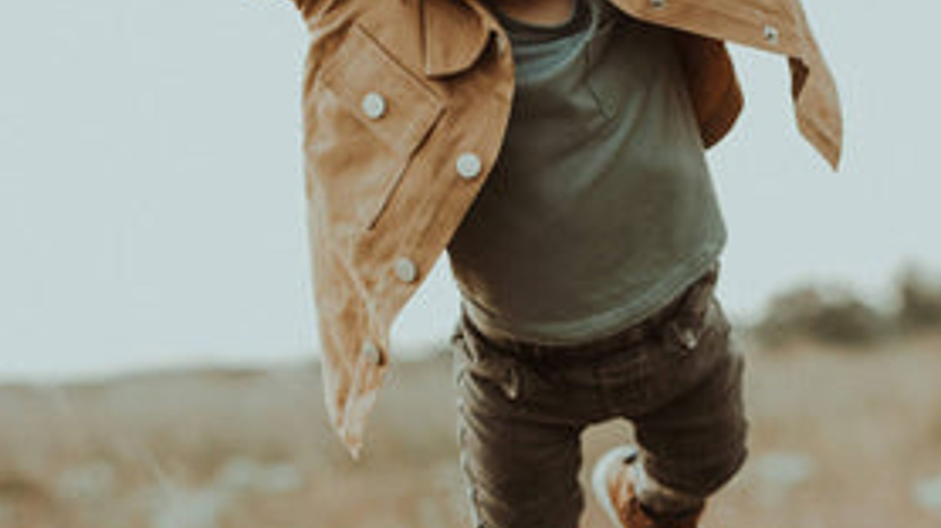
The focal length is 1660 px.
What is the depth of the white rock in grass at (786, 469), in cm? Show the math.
Opposite edges: (750, 471), (814, 471)
Physical span ≈ 30.5 cm
Apparent span = 814 − 750 = 64 px
Distance from the camera = focal length × physical span / apparent span = 1660 × 30.5 / 64 = 791.1 cm
